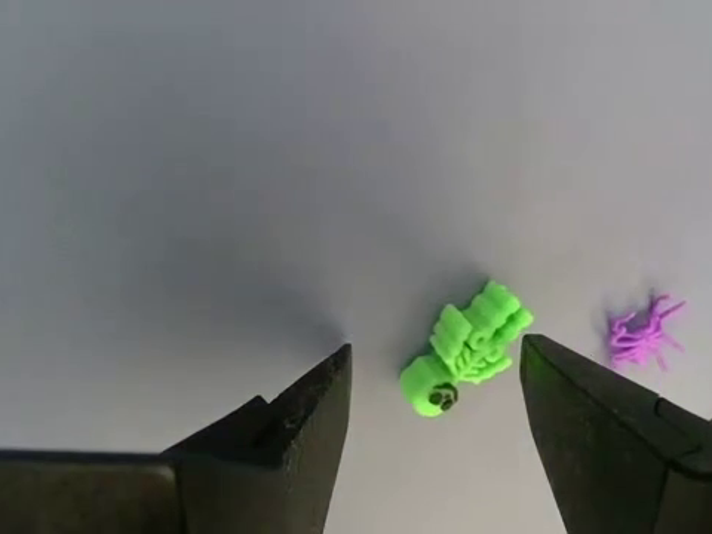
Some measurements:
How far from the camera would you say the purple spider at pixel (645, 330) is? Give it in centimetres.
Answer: 14.0 cm
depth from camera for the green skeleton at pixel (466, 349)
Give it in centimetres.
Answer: 11.0 cm
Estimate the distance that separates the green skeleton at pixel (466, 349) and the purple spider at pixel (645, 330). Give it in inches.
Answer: 2.7 in
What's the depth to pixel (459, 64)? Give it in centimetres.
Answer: 9.0 cm
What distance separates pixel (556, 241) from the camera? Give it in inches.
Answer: 4.7 in
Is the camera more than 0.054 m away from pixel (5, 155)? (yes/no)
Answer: yes
